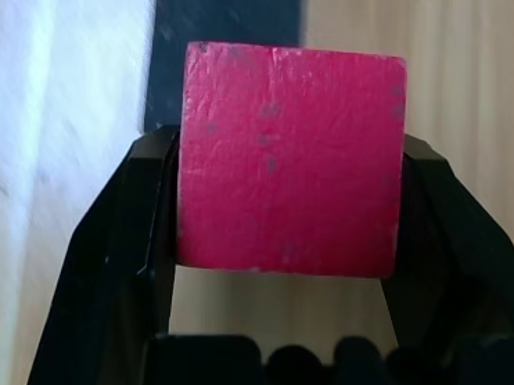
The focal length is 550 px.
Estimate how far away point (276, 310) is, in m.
0.17
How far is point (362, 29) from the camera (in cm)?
18.0
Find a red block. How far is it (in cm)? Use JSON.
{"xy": [293, 132], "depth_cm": 9.6}
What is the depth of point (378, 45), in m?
0.18
